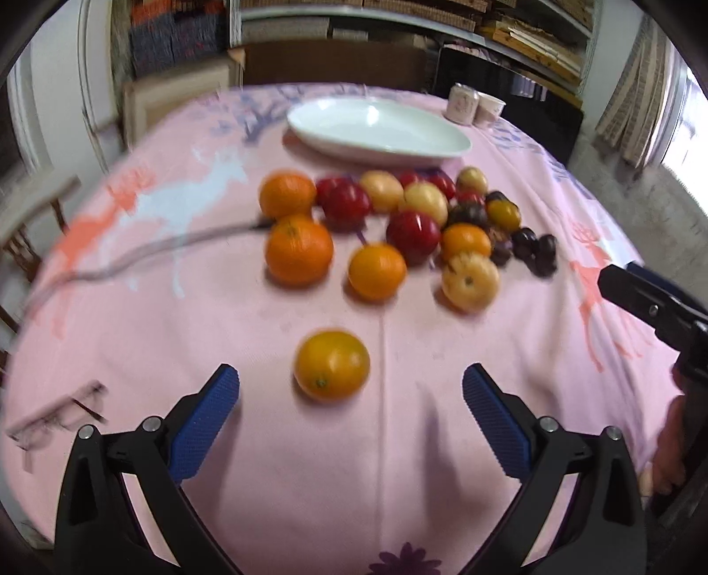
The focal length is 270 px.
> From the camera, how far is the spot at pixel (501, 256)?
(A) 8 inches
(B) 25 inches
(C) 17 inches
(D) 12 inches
A
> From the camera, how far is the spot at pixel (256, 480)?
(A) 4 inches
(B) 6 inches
A
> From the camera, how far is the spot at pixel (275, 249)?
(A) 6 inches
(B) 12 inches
A
